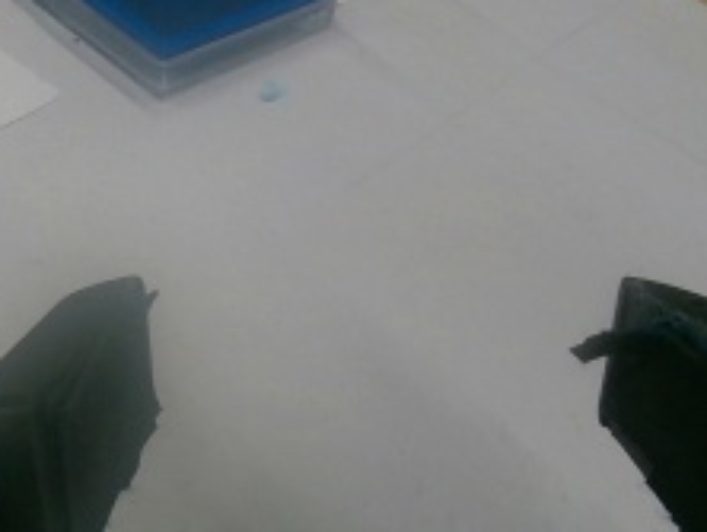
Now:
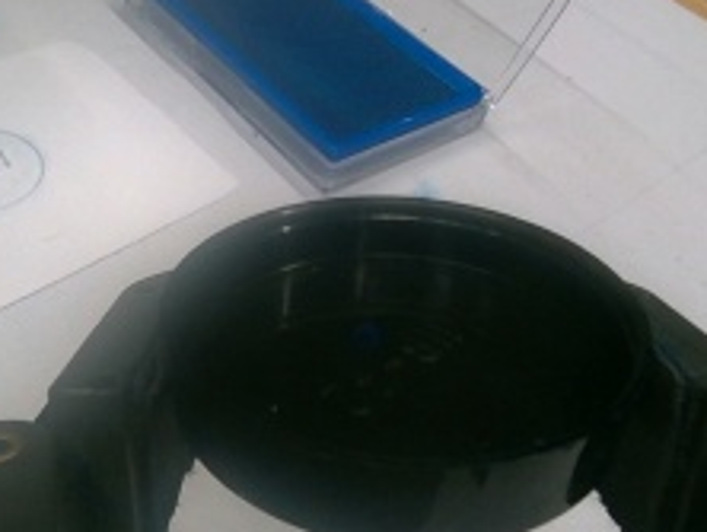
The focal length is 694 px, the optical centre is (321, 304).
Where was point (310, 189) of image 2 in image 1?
[142, 94]
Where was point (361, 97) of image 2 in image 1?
out of view
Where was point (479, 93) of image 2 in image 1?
out of view
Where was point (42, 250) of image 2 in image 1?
out of view
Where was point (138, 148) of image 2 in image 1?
out of view
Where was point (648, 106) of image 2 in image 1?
[503, 1]
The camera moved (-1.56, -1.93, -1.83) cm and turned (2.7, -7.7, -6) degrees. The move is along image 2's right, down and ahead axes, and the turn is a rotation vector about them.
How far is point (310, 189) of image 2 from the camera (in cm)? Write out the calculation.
In image 1: (142, 94)
Lens distortion: small
Without the rotation = (142, 94) rotated by (-2.7, 7.7, 6) degrees = (260, 121)
Shift in y = 121 - 189 = -68 px
Pixels from centre = 121 - 304 = -183 px
Depth = (focal length · move down - pixels from centre · move ahead) / shift = (694 · (-1.93) - (-183) · (-1.83)) / (-68) = (-1339.42 - 334.89) / (-68) = -1674.31 / (-68) = 24.6 cm
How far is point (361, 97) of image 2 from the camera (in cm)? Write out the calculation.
In image 1: out of view, so can't triangulate
Depth by eye ≈ 26.0 cm
